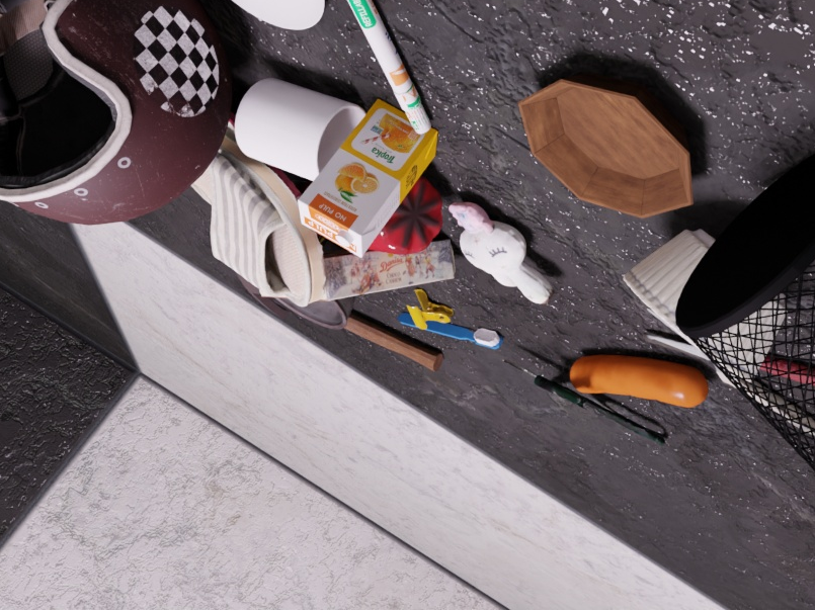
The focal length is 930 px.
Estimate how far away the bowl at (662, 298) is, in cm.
65.6
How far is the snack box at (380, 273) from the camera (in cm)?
92.8
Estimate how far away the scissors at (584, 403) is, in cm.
98.8
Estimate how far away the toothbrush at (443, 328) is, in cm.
109.5
